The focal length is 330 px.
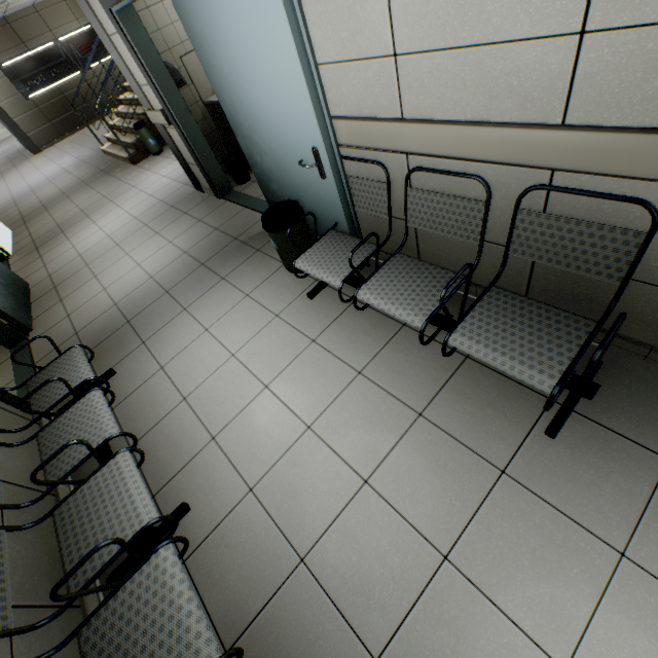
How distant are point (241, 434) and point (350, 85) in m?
2.30

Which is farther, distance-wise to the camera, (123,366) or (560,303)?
(123,366)

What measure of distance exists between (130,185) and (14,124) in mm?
9833

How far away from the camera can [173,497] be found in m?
2.11

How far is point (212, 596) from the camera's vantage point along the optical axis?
5.59 feet

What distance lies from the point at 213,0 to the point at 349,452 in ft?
9.40

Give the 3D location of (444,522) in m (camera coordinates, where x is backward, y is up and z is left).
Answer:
(-1.61, -0.95, -0.57)

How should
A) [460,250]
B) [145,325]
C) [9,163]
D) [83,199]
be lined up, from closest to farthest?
[460,250]
[145,325]
[83,199]
[9,163]

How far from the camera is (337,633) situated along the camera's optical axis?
147 cm

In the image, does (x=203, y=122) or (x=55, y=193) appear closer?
(x=203, y=122)

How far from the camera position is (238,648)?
1.24 m

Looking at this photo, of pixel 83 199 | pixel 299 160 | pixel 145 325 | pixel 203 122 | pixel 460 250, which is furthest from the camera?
pixel 83 199

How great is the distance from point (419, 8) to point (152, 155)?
786 cm

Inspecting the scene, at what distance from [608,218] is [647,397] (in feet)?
3.13

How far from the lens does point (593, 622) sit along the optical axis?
4.18 feet

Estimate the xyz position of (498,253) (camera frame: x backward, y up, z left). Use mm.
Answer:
(-2021, 464, -1039)

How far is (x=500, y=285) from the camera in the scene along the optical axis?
2.19m

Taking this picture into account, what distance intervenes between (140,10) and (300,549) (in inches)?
226

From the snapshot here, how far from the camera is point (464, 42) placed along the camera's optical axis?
1394 mm

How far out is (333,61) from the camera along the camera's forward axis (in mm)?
1905

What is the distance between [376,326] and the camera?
2.49 metres

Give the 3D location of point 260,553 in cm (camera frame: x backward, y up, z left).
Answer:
(-176, -120, 37)
